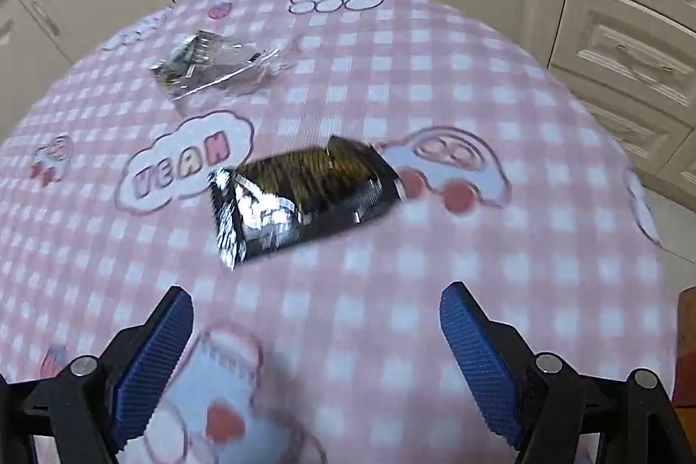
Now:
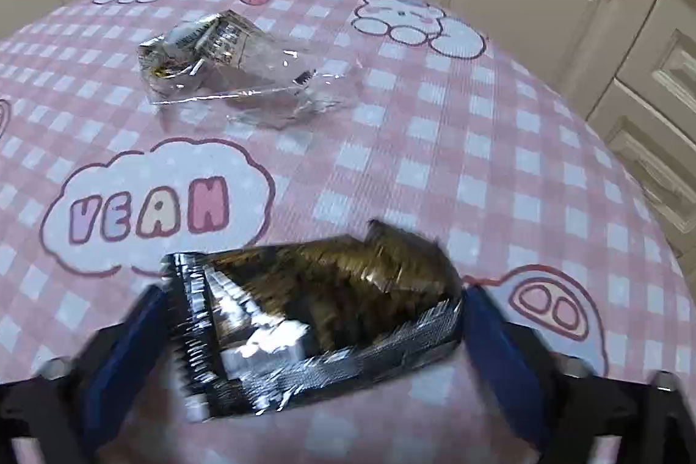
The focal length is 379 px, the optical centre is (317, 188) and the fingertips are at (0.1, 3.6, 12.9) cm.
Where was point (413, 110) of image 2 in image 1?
[334, 55]
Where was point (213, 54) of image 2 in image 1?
[197, 60]
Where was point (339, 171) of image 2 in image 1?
[290, 106]
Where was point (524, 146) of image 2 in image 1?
[417, 53]
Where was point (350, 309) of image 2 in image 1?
[313, 188]
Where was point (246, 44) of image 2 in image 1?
[215, 49]
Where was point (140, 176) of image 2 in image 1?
[173, 146]
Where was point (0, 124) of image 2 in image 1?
[65, 152]
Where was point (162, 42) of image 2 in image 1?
[165, 63]
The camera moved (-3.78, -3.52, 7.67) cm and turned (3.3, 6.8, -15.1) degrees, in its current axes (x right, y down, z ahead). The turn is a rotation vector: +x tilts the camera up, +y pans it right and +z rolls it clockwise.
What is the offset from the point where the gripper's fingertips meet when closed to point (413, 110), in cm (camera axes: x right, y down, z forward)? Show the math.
In image 1: (334, 55)
Lens distortion: small
With the camera's turn undone = (334, 55) rotated by (-3.3, -6.8, 15.1) degrees = (320, 82)
Shift in x = 320 - 413 = -93 px
Pixels from centre = 320 - 317 = 3 px
Depth = (focal length * move right - pixels from centre * move ahead) / shift = (379 * (-3.78) - 3 * 7.67) / (-93) = (-1432.62 - 23.01) / (-93) = -1455.63 / (-93) = 15.7 cm
Right of the camera ~ 4.1 cm
Down from the camera ~ -3.3 cm
Offset = (right, down, depth) - fingertips = (4.1, -3.3, 15.7) - (0.1, 3.6, 12.9) = (4.0, -6.9, 2.8) cm
Between the fingers? no
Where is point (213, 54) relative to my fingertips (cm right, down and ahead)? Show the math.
In image 1: (197, 60)
Lens distortion: small
With the camera's turn undone = (197, 60) rotated by (-3.3, -6.8, 15.1) degrees = (185, 46)
Shift in x = 185 - 213 = -28 px
Pixels from centre = 185 - 317 = -132 px
Depth = (focal length * move right - pixels from centre * move ahead) / shift = (379 * (-3.78) - (-132) * 7.67) / (-28) = (-1432.62 - (-1012.44)) / (-28) = -420.18 / (-28) = 15.0 cm
Right of the camera ~ -4.4 cm
Down from the camera ~ -5.8 cm
Offset = (right, down, depth) - fingertips = (-4.4, -5.8, 15.0) - (0.1, 3.6, 12.9) = (-4.5, -9.4, 2.1) cm
Between the fingers? no
